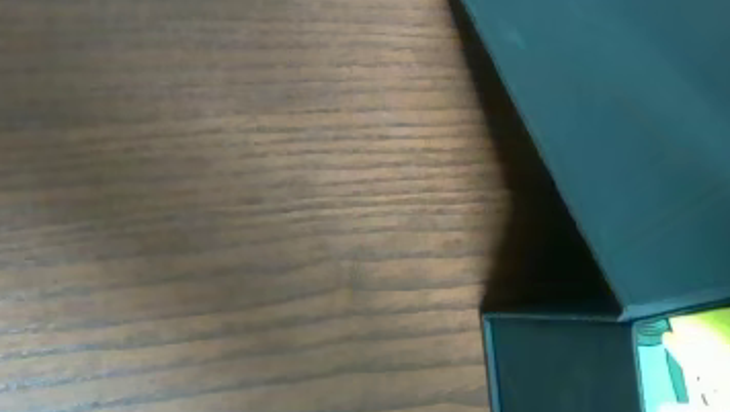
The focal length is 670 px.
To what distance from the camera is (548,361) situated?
0.253m

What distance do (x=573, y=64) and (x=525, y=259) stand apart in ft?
0.282

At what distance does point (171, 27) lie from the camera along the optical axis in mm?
244

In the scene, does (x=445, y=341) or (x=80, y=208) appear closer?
(x=80, y=208)

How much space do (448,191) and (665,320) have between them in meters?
0.102

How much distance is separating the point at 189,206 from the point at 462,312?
0.401ft

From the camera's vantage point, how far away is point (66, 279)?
219 mm

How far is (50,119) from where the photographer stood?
22.3 centimetres

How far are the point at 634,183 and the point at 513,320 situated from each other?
0.071 m

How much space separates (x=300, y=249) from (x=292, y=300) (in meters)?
0.020

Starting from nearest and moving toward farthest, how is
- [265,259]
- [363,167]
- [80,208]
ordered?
[80,208]
[265,259]
[363,167]

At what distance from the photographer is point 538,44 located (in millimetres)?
277

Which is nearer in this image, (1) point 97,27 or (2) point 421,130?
(1) point 97,27

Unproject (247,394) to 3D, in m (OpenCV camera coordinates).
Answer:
(-0.043, 0.069, 0.240)

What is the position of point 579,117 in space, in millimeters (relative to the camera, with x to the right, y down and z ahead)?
(82, -34, 259)

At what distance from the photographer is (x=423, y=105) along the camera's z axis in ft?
0.939

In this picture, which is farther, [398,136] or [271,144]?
[398,136]

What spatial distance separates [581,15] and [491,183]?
0.083 metres

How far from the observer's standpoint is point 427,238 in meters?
0.280

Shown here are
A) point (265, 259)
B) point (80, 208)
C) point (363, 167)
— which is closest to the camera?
point (80, 208)

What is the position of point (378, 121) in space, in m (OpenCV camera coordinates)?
(0.005, -0.034, 0.276)

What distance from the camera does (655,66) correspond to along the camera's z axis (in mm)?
295

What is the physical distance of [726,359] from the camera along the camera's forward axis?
22.9 cm
